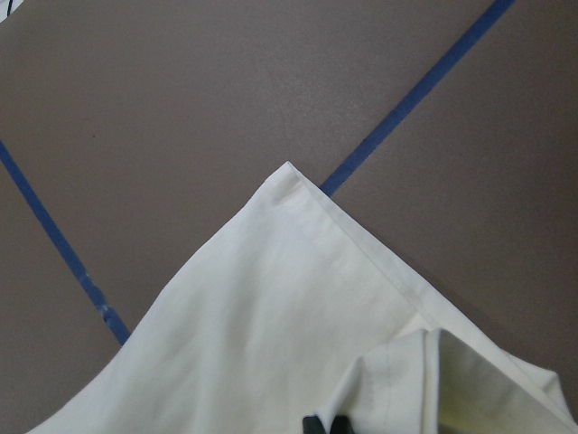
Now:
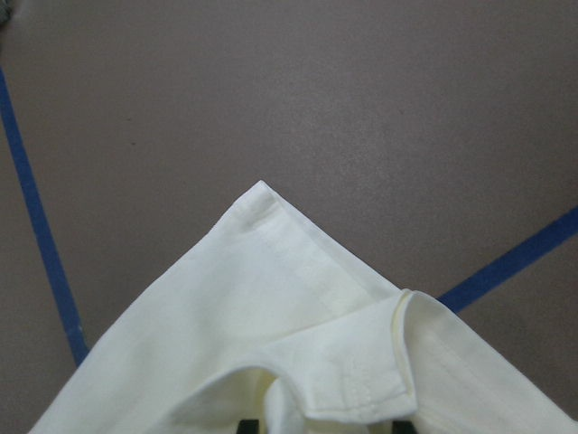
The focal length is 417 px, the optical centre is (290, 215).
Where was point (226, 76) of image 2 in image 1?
[150, 66]
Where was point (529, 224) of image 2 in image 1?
[378, 116]
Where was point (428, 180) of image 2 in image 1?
[306, 104]
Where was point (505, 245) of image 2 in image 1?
[363, 135]
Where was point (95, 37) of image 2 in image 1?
[45, 62]
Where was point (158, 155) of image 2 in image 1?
[114, 139]
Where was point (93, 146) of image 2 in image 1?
[65, 146]
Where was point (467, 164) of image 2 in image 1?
[331, 85]
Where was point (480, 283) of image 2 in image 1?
[349, 166]
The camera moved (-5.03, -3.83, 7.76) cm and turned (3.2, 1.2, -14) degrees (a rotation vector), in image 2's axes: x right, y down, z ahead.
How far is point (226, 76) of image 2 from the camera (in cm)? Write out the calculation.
Same point in image 1: (150, 66)
Lens distortion: small
Without the rotation = (150, 66) rotated by (-3.2, -1.2, 14) degrees = (180, 61)
Shift in x = 180 − 226 = -46 px
Pixels from centre = 180 − 290 = -110 px
Depth = (focal length × move right − pixels from centre × move ahead) ÷ shift = (417 × (-5.03) − (-110) × 7.76) ÷ (-46) = (-2097.51 − (-853.6)) ÷ (-46) = -1243.91 ÷ (-46) = 27.0 cm
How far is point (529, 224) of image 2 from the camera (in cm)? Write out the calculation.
Same point in image 1: (378, 116)
Lens distortion: small
Without the rotation = (378, 116) rotated by (-3.2, -1.2, 14) degrees = (386, 163)
Shift in x = 386 − 529 = -143 px
Pixels from centre = 386 − 290 = 96 px
Depth = (focal length × move right − pixels from centre × move ahead) ÷ shift = (417 × (-5.03) − 96 × 7.76) ÷ (-143) = (-2097.51 − 744.96) ÷ (-143) = -2842.47 ÷ (-143) = 19.9 cm
